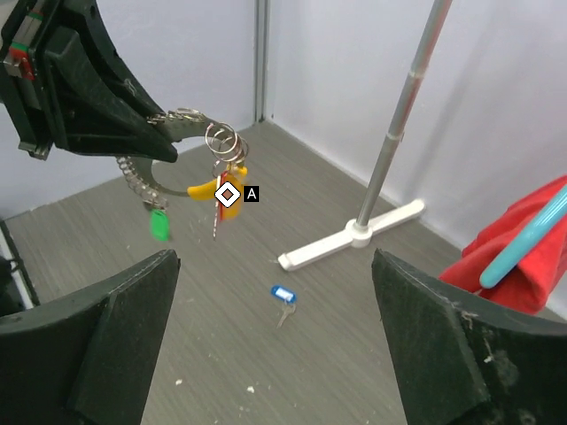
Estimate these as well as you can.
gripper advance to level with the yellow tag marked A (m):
0.119
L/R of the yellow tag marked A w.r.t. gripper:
left
